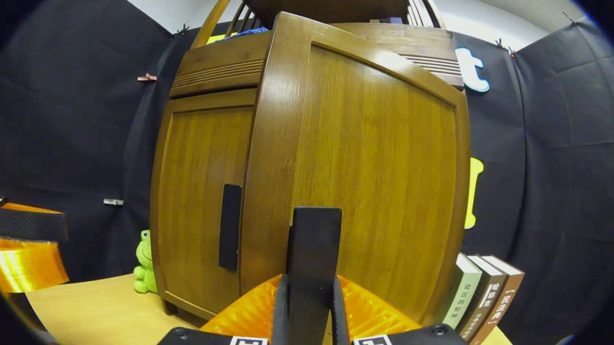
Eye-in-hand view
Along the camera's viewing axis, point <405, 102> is 20.2 cm out.
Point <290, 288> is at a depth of 11.9 cm.
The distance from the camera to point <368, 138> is 18.5 cm.
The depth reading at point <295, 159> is 16.2 cm.
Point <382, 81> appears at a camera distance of 19.2 cm.
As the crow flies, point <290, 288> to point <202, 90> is 42.3 cm.
